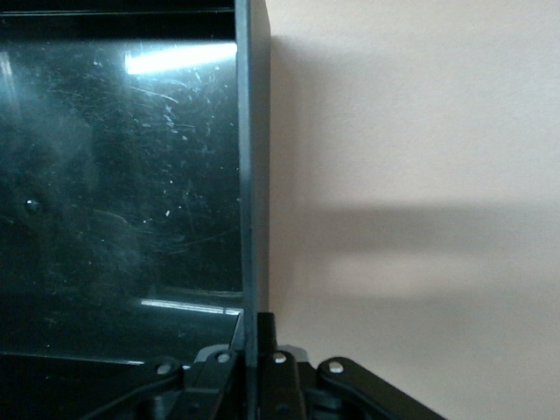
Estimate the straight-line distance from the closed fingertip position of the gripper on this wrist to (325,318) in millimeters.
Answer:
66

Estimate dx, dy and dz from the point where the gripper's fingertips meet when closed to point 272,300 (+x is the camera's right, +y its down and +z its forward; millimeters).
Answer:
(4, -2, 57)

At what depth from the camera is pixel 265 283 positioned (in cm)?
17.1

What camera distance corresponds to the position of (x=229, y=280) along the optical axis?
21.6cm

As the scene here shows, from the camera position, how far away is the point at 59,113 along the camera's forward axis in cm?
20.0

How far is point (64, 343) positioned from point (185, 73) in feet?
0.676

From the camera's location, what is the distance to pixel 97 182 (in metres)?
0.209

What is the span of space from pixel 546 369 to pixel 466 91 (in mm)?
174

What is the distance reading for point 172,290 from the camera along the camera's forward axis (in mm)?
223

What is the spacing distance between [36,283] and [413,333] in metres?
0.255

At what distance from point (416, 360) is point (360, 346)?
3.6 centimetres

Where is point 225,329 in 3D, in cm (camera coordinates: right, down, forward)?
(-3.8, 7.8, 22.4)

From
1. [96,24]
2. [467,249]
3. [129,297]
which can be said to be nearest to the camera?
[96,24]

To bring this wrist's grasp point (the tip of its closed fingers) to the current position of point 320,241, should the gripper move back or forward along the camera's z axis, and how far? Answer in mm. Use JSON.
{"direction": "forward", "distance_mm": 46}

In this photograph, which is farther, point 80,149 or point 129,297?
point 129,297

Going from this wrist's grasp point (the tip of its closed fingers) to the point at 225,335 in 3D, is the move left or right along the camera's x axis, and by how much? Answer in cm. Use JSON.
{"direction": "left", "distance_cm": 2.7}

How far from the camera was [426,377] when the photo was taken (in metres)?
0.214

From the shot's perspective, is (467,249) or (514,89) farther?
(467,249)

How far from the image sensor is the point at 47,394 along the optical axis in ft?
0.697

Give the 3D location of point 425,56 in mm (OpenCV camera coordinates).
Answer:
(80, -86, 187)

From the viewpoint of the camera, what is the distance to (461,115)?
0.190 metres

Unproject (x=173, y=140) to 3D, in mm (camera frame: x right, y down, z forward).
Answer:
(-63, -41, 198)

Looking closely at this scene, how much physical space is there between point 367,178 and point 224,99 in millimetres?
94

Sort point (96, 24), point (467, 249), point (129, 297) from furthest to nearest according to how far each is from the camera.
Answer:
point (129, 297) → point (467, 249) → point (96, 24)

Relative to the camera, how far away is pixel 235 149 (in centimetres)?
19.5

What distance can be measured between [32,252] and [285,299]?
0.173 m

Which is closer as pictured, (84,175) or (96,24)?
(96,24)
